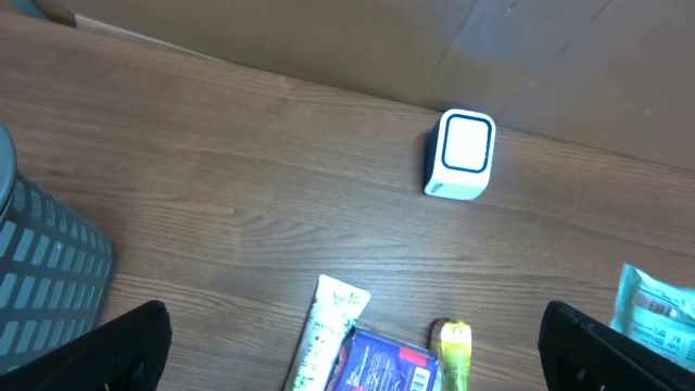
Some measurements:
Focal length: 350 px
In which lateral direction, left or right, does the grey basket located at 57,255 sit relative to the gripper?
Left, that's it.
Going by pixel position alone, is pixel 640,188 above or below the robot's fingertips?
Pixel 640,188 appears above the robot's fingertips in the 2D image.
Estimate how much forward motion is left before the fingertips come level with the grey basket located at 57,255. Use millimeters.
The grey basket located at 57,255 is 203 millimeters ahead.
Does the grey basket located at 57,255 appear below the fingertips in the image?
No.
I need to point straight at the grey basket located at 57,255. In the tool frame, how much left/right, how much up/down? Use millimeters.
The gripper should go 279 millimeters to the left and 127 millimeters down.
